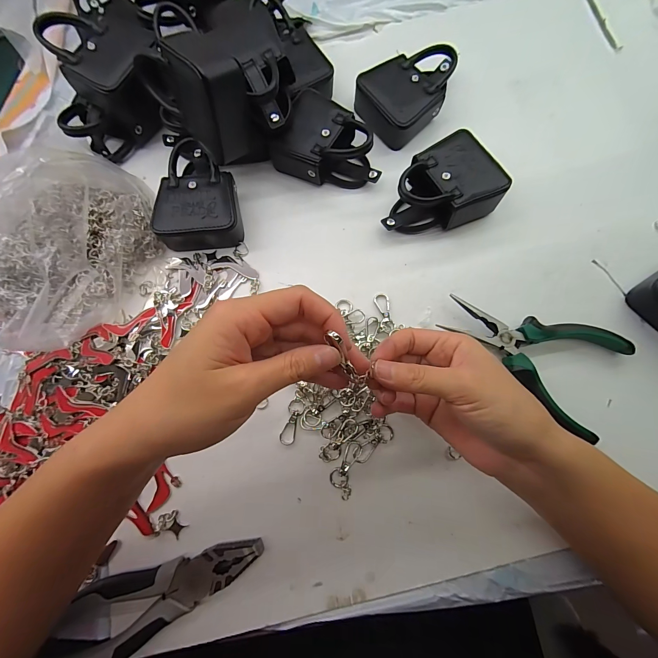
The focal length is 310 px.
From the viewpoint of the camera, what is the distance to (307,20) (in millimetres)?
358

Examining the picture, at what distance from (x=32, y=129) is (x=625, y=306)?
0.631 m

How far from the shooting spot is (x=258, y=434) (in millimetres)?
276

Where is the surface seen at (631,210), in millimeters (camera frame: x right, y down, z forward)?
(295, -116, 306)

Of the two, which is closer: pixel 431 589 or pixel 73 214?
pixel 431 589

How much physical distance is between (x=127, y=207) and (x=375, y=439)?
31.7 centimetres

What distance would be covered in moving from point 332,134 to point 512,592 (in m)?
0.419

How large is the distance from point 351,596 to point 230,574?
0.311ft

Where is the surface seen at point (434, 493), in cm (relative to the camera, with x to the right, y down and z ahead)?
(8.7, 13.6, 26.0)

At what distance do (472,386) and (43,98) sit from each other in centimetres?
53.1

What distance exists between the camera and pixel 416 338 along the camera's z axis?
225 millimetres

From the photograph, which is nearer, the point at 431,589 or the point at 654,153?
the point at 431,589

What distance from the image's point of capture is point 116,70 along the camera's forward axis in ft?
0.885

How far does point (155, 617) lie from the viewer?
0.230 m

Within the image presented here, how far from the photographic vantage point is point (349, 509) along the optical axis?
0.259 m

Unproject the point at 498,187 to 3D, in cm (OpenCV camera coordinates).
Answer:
(15.0, -12.6, 27.8)

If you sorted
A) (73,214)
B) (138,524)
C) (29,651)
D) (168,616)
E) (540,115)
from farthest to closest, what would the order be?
(540,115) > (73,214) > (138,524) > (168,616) > (29,651)

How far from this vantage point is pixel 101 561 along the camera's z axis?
25.5 cm

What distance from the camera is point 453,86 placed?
0.355m

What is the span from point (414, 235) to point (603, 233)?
179 mm

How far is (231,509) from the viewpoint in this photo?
0.862 ft

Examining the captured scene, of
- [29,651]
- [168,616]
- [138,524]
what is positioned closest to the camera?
[29,651]

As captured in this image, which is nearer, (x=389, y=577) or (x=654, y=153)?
(x=389, y=577)
